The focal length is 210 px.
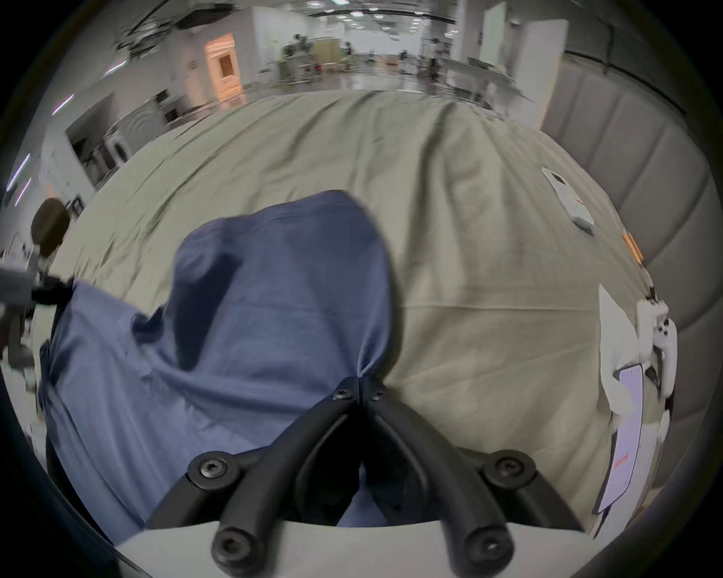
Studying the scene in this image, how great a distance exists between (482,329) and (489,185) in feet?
0.59

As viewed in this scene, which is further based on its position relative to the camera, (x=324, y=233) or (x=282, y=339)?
(x=324, y=233)

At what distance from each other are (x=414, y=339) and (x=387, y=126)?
32.9cm

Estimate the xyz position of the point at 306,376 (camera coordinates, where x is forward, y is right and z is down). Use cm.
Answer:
(10.6, -3.0, 4.7)

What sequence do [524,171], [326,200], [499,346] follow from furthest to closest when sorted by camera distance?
[524,171] → [326,200] → [499,346]

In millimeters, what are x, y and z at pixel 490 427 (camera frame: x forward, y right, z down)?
(93, 76, 81)

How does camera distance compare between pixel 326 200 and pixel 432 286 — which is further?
pixel 326 200

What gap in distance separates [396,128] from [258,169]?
219mm

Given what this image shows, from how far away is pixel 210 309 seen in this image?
0.13 metres

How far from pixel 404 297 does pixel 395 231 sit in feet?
0.19

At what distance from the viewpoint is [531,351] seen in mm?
113

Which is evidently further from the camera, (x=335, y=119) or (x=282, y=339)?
(x=335, y=119)

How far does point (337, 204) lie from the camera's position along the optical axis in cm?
16.5

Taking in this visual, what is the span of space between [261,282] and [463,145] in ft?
1.09

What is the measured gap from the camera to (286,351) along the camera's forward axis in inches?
4.48

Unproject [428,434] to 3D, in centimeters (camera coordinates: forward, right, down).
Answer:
(6.1, 2.3, 5.0)

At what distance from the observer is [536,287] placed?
0.14m

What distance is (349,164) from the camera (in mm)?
210

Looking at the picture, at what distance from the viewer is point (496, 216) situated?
17.4cm

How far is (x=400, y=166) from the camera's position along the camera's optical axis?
0.21 metres

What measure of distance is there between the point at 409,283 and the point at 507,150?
357mm

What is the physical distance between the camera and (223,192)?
0.19m

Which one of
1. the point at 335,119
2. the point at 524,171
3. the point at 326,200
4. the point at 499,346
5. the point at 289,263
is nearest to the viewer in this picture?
the point at 499,346
